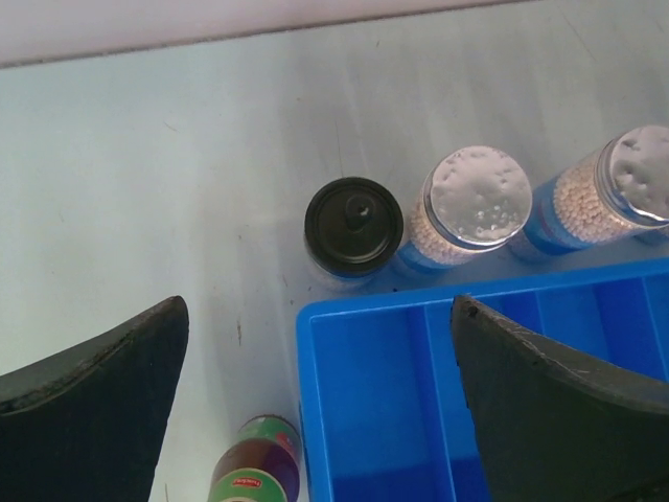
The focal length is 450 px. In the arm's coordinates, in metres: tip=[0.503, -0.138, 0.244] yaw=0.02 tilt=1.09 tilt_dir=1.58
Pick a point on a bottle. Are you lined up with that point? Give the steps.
Bottle: pixel (636, 185)
Where the gripper would land if lowered vertically: (313, 326)
Gap right in the image: about 0.178 m
Gap up in the image: about 0.073 m
Image right, in the arm's axes = (cos(yaw), sin(yaw)) = (cos(0.02), sin(0.02)) = (1.000, 0.020)
Image up, in the arm's axes = (-sin(yaw), cos(yaw)) = (-0.020, 1.000)
Move = gap right * image right + gap up * image up = 0.178 * (1.000, 0.020) + 0.073 * (-0.020, 1.000) = (0.177, 0.077) m
Target = tip + move = (0.503, -0.138) + (0.177, 0.077) = (0.680, -0.061) m
Distance to move = sqrt(0.177^2 + 0.077^2) = 0.193 m
Lined up (within 0.02 m)? 0.193 >= 0.02, so no
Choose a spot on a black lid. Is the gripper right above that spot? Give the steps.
Black lid: pixel (352, 213)
Where the gripper would land if lowered vertically: (313, 326)
Gap right in the image: about 0.020 m
Gap up in the image: about 0.057 m
Image right, in the arm's axes = (cos(yaw), sin(yaw)) = (cos(0.02), sin(0.02)) = (1.000, 0.020)
Image up, in the arm's axes = (-sin(yaw), cos(yaw)) = (-0.020, 1.000)
Move = gap right * image right + gap up * image up = 0.020 * (1.000, 0.020) + 0.057 * (-0.020, 1.000) = (0.019, 0.057) m
Target = tip + move = (0.503, -0.138) + (0.019, 0.057) = (0.522, -0.081) m
Distance to move = sqrt(0.019^2 + 0.057^2) = 0.060 m
Lined up (within 0.02 m)? 0.060 >= 0.02, so no
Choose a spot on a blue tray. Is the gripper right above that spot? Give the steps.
Blue tray: pixel (396, 415)
Where the gripper would land if lowered vertically: (313, 326)
Gap right in the image: about 0.068 m
Gap up in the image: about -0.067 m
Image right, in the arm's axes = (cos(yaw), sin(yaw)) = (cos(0.02), sin(0.02)) = (1.000, 0.020)
Image up, in the arm's axes = (-sin(yaw), cos(yaw)) = (-0.020, 1.000)
Move = gap right * image right + gap up * image up = 0.068 * (1.000, 0.020) + (-0.067) * (-0.020, 1.000) = (0.069, -0.066) m
Target = tip + move = (0.503, -0.138) + (0.069, -0.066) = (0.572, -0.204) m
Distance to move = sqrt(0.069^2 + (-0.066)^2) = 0.095 m
Lined up (within 0.02 m)? 0.095 >= 0.02, so no
